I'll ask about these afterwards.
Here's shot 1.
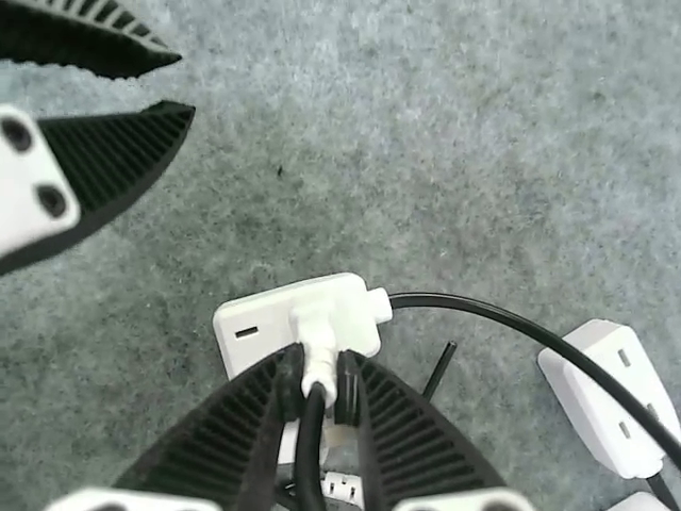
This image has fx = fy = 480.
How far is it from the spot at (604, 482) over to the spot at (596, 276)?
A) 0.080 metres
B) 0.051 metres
A)
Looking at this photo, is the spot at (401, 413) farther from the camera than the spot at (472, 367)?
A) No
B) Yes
A)
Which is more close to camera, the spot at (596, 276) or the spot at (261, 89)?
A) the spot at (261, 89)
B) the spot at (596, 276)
A)
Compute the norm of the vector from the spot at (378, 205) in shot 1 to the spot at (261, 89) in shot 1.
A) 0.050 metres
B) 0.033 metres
A)
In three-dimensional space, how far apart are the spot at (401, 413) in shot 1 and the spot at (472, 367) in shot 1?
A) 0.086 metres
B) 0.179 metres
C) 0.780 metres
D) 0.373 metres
A)
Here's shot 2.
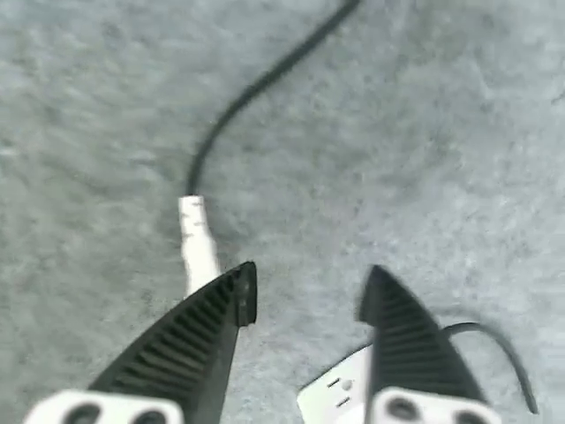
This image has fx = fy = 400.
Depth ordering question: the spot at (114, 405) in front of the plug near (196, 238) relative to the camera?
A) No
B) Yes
B)
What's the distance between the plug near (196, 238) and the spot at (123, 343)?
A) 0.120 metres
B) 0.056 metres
B)
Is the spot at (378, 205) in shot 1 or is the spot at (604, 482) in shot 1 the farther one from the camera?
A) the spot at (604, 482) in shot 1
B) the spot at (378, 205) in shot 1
A)
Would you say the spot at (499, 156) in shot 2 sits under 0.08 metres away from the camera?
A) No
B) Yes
A)
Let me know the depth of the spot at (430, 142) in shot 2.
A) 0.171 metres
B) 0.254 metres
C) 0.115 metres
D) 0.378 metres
A)
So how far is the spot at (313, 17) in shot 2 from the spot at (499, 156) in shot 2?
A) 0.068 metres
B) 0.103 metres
B)
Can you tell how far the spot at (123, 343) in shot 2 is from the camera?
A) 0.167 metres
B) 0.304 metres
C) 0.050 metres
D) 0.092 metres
A)
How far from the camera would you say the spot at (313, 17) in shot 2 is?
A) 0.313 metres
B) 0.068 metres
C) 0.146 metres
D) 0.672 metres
C)
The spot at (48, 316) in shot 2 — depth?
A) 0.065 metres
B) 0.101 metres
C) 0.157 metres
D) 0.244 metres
C)
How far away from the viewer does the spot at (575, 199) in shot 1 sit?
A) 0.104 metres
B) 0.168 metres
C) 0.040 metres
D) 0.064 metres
B)
